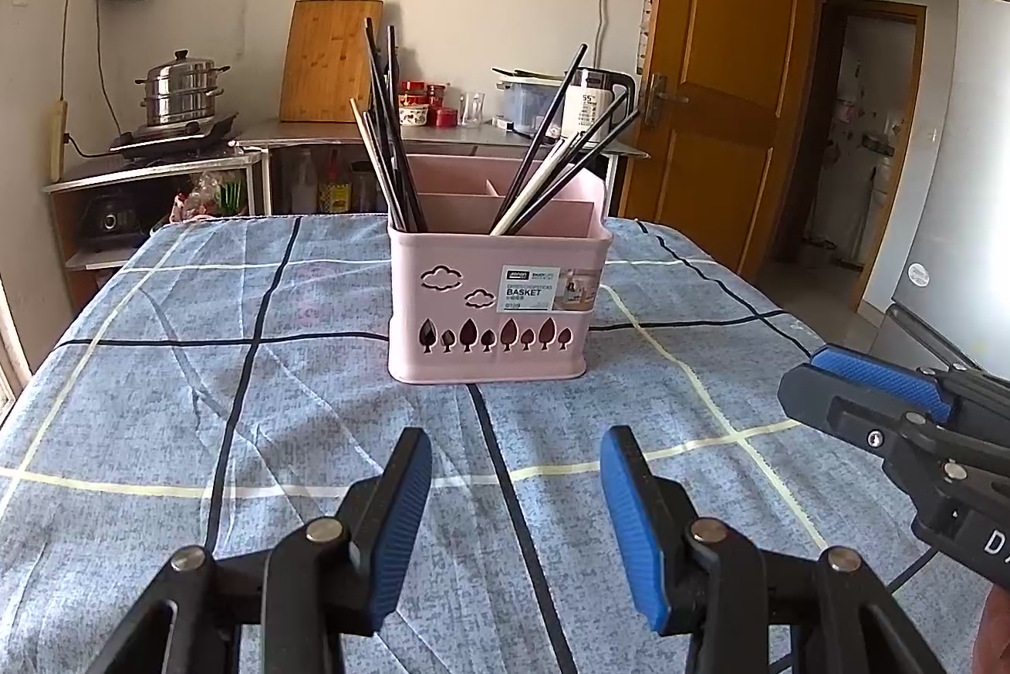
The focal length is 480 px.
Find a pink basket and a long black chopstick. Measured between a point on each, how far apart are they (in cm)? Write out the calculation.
Pink basket: at (479, 306), depth ≈ 31.4 cm
Long black chopstick: at (552, 191), depth ≈ 27.4 cm
Offset across the image ≈ 8.1 cm
Depth offset = 31.4 − 27.4 = 4.0 cm
Distance = √(offset across the image² + depth offset²) = √(8.1² + 4.0²) = 9.0 cm
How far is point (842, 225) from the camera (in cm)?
318.2
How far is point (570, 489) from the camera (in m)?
0.256
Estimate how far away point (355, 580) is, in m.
0.069
